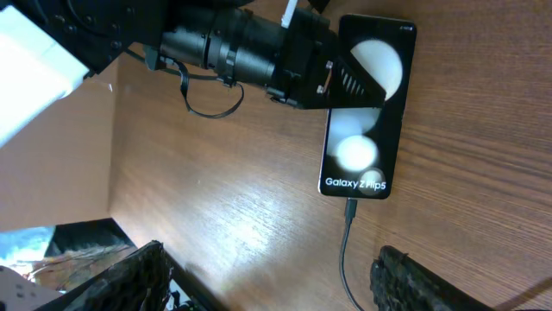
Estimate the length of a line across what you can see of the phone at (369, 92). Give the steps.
Actual size ~ 17.1 cm
Edge pixels: (356, 197), (379, 17)
Size in pixels = sqrt((379 - 356)**2 + (197 - 17)**2) = 181 px
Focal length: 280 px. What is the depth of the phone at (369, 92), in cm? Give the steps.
Depth = focal length * actual size / size in pixels = 280 * 17.1 / 181 = 26.5 cm
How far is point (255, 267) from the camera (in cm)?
41.0
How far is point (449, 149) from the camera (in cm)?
24.3
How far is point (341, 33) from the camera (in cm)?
26.5
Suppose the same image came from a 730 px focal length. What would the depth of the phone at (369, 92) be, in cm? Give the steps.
Depth = focal length * actual size / size in pixels = 730 * 17.1 / 181 = 69.0 cm
